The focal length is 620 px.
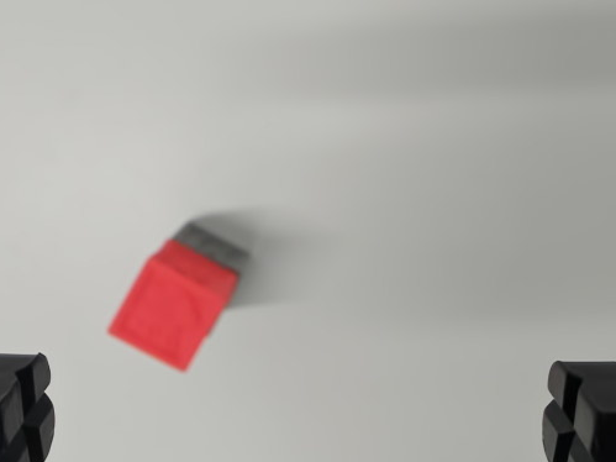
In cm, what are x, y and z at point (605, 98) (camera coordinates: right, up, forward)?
(21.4, 9.6, 44.9)

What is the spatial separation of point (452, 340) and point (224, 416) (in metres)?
0.192

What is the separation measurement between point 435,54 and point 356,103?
0.216 feet

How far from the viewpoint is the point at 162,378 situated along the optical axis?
504 mm

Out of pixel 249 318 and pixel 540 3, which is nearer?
pixel 540 3

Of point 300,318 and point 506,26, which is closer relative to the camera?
point 506,26

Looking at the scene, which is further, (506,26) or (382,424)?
(382,424)

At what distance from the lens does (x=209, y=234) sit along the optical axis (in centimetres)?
47.5

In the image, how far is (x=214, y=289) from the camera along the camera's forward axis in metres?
0.387

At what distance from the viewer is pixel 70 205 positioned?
18.78 inches

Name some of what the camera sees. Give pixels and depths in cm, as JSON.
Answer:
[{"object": "grey block", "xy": [214, 241], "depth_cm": 46.6}, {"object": "plain white table", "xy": [463, 159], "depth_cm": 46.1}]

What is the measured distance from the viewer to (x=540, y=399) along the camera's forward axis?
49.8 cm

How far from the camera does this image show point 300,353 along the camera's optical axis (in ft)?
1.628

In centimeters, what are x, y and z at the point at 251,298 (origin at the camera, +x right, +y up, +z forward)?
(-4.4, -5.2, 48.8)

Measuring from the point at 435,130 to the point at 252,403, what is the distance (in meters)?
0.257

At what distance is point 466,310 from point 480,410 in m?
0.084

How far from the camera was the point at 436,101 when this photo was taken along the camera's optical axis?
0.453m

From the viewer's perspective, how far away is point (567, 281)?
478 millimetres
